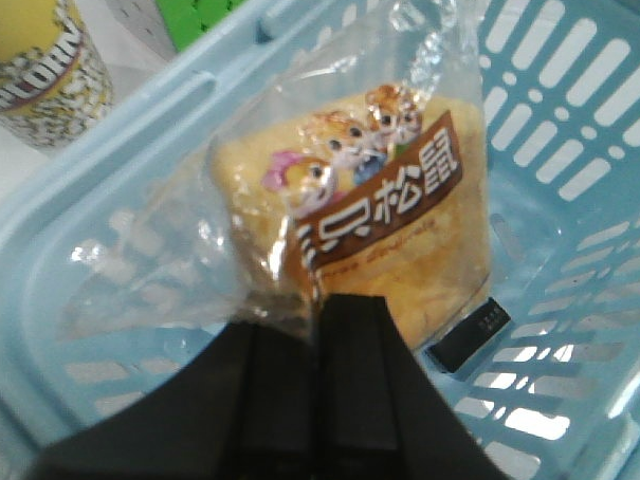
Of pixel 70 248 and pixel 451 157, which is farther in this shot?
pixel 70 248

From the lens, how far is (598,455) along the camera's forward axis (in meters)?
0.172

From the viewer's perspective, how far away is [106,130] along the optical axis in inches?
7.97

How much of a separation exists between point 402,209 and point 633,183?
242 mm

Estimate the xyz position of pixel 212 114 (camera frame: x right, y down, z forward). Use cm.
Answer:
(-4.9, -5.7, 23.3)

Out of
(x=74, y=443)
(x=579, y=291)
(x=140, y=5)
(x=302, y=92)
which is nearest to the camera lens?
(x=74, y=443)

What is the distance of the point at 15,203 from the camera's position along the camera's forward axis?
0.624 ft

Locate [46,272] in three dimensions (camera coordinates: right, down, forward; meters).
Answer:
(-0.108, 0.013, 0.206)

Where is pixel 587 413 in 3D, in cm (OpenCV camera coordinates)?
(9.8, 6.3, 19.5)

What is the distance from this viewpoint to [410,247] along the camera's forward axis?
0.425 ft

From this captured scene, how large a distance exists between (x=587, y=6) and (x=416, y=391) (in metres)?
0.245

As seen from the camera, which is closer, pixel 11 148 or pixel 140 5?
pixel 140 5

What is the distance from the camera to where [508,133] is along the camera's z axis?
1.150 feet

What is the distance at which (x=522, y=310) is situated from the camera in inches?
13.45

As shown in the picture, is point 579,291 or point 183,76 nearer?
point 183,76

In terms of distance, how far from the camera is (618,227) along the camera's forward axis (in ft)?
1.017

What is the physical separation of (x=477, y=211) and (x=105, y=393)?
157 millimetres

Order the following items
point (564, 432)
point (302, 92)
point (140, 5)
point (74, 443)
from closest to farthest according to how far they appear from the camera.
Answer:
1. point (74, 443)
2. point (302, 92)
3. point (564, 432)
4. point (140, 5)

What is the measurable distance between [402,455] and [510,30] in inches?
11.04

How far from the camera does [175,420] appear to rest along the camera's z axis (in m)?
0.072

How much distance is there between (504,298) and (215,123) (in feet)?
0.740

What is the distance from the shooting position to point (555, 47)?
0.911ft

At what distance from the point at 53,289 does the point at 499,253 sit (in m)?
0.278
